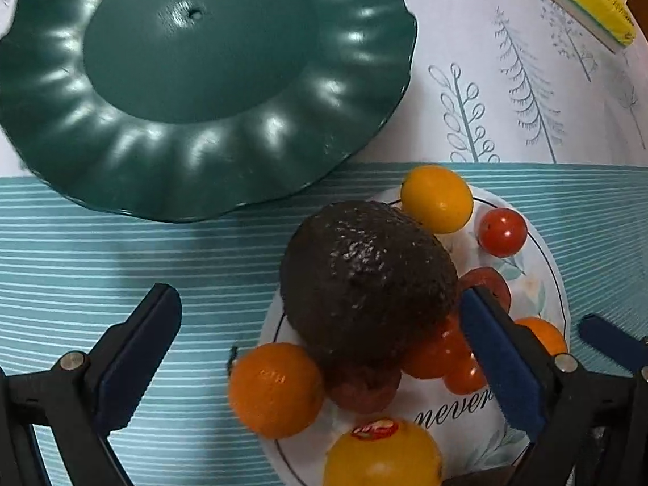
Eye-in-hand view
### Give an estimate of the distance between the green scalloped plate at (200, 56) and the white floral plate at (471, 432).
9.9 inches

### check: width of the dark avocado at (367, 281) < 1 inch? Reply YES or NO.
NO

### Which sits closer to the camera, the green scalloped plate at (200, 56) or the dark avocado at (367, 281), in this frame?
The dark avocado

